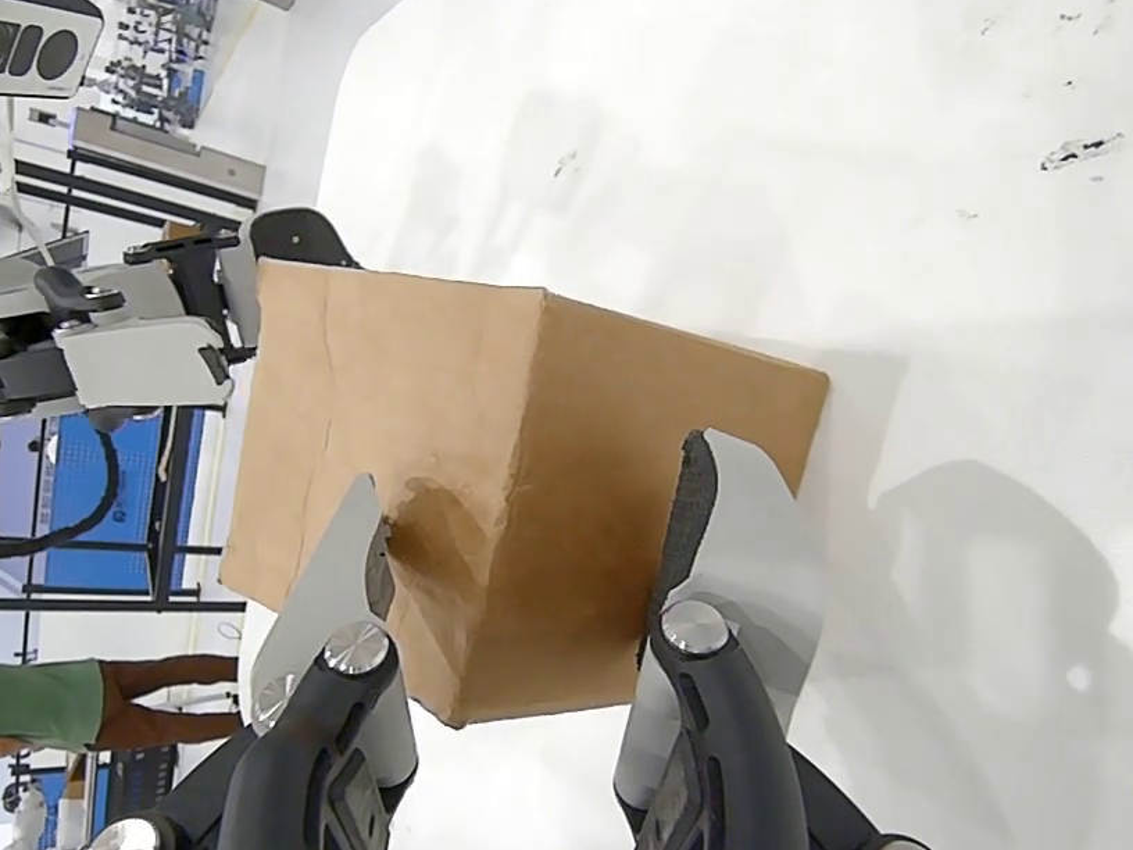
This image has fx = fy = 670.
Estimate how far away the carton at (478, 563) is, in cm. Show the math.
Actual size ~ 7.5 cm
Endpoints: (435, 713), (556, 294)
Size in pixels = sqrt((556 - 435)**2 + (713 - 294)**2) = 436 px
Distance from the camera = focal length * actual size / size in pixels = 670 * 7.5 / 436 = 11.5 cm
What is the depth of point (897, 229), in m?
0.141
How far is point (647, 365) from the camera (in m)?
0.116
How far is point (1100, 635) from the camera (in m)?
0.104
